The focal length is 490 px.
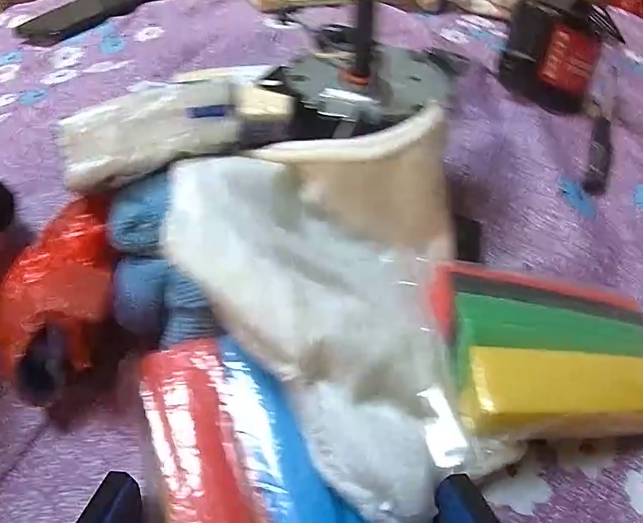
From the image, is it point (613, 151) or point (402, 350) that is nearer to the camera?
point (402, 350)

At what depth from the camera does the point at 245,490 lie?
98mm

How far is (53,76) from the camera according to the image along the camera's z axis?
27.6 centimetres

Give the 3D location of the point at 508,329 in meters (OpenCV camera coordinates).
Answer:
(0.049, 0.016, 0.120)

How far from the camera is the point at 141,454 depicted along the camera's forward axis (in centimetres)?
11.9

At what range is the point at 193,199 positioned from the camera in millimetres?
115

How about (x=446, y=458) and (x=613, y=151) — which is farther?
(x=613, y=151)

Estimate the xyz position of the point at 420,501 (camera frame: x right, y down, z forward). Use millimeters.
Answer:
(22, 50, 94)

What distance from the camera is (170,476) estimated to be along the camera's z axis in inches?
3.89

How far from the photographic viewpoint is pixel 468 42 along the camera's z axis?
1.024 ft

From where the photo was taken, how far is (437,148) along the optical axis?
135 millimetres

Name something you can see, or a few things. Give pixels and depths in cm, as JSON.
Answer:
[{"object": "striped sponge pack", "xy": [554, 357], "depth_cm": 11.6}, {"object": "white fluffy cloth", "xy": [354, 357], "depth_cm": 9.7}]

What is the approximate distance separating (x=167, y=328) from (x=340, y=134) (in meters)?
0.07

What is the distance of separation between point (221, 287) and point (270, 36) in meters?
0.26

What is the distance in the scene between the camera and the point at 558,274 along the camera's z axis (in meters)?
0.17

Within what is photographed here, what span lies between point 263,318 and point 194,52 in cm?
24.6

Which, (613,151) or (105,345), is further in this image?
(613,151)

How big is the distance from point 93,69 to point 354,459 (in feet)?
0.96
